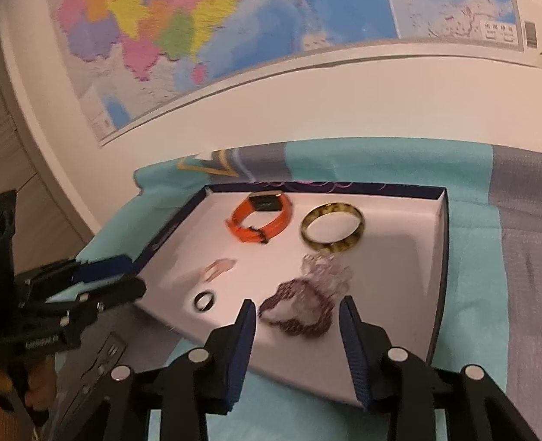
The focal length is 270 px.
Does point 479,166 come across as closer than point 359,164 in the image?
Yes

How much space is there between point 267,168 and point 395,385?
338mm

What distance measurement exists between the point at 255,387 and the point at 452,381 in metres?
0.14

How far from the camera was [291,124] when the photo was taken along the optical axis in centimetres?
33.3

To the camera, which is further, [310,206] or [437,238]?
[310,206]

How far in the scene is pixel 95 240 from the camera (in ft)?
1.54

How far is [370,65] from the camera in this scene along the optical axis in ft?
0.76

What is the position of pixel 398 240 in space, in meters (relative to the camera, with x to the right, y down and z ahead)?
(0.109, 0.016, 0.207)

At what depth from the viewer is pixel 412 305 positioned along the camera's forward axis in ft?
0.52

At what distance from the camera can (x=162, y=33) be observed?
315mm

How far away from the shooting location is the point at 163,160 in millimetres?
534

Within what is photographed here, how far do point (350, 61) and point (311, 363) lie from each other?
0.29m

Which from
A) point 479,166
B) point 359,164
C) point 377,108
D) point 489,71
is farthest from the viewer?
point 359,164

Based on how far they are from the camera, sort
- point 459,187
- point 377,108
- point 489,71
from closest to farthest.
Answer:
point 489,71 < point 459,187 < point 377,108

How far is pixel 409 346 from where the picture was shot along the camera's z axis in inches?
5.45

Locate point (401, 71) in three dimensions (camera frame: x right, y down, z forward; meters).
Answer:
(0.130, -0.158, 0.219)

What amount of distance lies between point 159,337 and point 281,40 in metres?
0.34

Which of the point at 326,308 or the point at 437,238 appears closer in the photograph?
the point at 326,308

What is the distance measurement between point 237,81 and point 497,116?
0.32 metres

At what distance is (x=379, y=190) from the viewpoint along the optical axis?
0.23 m

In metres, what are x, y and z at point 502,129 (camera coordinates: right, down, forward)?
(0.238, -0.104, 0.186)

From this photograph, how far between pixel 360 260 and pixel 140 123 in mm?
519

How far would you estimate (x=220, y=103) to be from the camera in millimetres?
365
